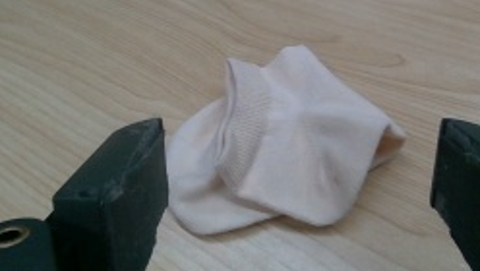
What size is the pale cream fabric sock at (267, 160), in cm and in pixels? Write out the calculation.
Real size ≈ 9.5 cm
Endpoints: (208, 233), (336, 78)
Apparent size = sqrt((336 - 208)^2 + (233 - 78)^2) = 201 px
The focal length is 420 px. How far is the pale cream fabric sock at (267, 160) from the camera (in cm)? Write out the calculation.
Distance = focal length * real size / apparent size = 420 * 9.5 / 201 = 19.9 cm
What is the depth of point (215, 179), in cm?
19.8
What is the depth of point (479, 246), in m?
0.082
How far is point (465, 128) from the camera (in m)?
0.090
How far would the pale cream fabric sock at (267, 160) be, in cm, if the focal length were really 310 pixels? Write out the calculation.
Distance = focal length * real size / apparent size = 310 * 9.5 / 201 = 14.7 cm
